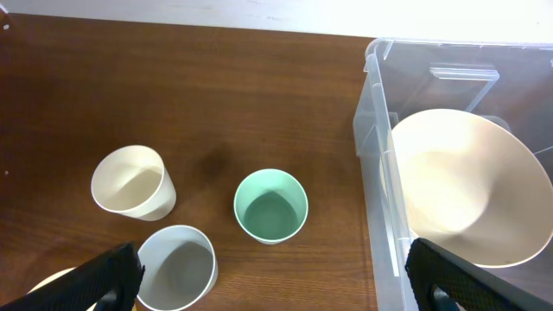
1. Relative to my gripper, is the cream cup @ x=132, y=182 on the left or the right?
Left.
2. Is the white cup @ x=175, y=266 left or right of the robot hand?
Left.
3. In 3D, how far are the fingertips from the green cup @ x=270, y=206?
Approximately 27.1 cm.
4. Along the approach direction, how far is the white cup @ x=175, y=266 past the fingertips?
Approximately 17.3 cm.
5. How far must the end effector move forward until its tips are level with the cream cup @ x=132, y=182?
Approximately 22.1 cm.
6. I'd like to know the vertical offset, gripper frame, from my fingers' line to the white cup @ x=175, y=266.
Down 19.6 cm.
